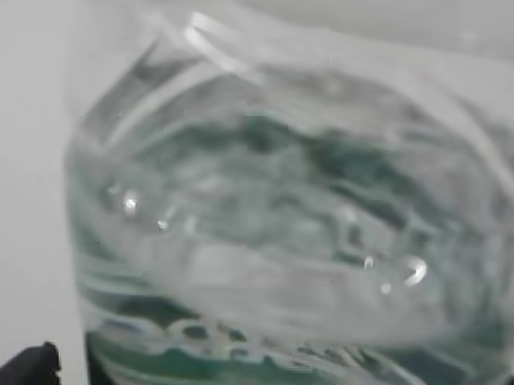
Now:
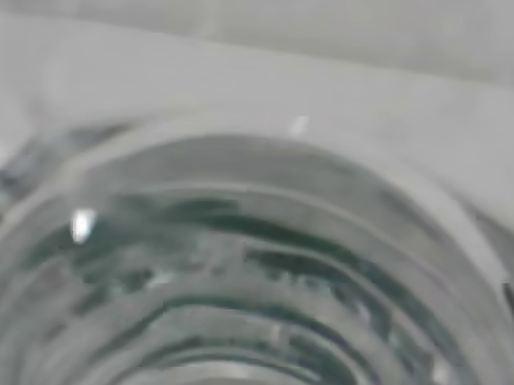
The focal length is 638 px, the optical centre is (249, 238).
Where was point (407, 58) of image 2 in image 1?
[440, 38]
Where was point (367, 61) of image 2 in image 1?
[401, 41]
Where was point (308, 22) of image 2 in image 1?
[346, 2]
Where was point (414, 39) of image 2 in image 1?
[447, 20]
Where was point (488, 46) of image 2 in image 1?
out of view
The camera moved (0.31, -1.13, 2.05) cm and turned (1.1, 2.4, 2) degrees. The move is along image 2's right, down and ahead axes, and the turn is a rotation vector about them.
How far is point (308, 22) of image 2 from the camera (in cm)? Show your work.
Same point in image 1: (346, 2)
Lens distortion: small
Corrected for the turn = (346, 2) rotated by (-1.1, -2.4, -2) degrees = (310, 14)
Parallax in y = 14 - 22 = -8 px, too small to triangulate
Depth by eye: about 34.7 cm
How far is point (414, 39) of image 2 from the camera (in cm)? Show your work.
Same point in image 1: (447, 20)
Lens distortion: small
Corrected for the turn = (447, 20) rotated by (-1.1, -2.4, -2) degrees = (410, 30)
Parallax in y = 30 - 39 = -9 px, too small to triangulate
Depth by eye: about 34.5 cm
